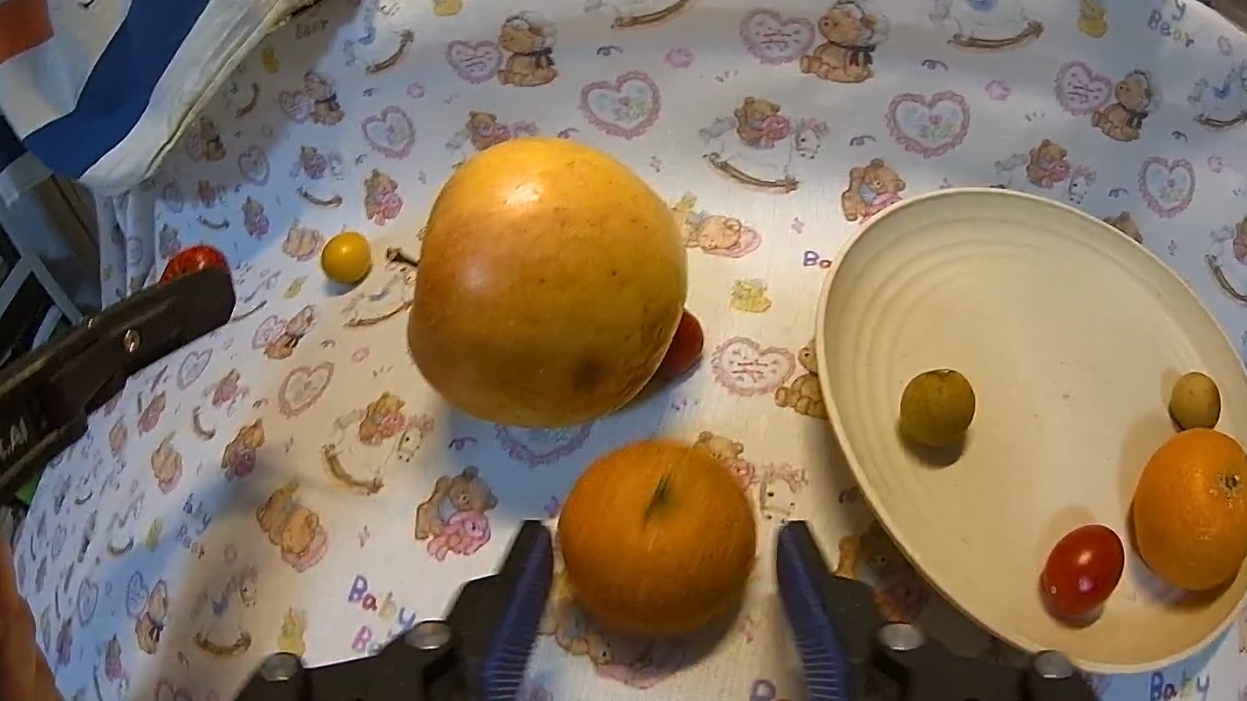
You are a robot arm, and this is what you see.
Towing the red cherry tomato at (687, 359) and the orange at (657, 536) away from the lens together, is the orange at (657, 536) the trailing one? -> yes
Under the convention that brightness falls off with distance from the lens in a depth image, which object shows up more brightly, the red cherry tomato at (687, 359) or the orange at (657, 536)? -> the orange
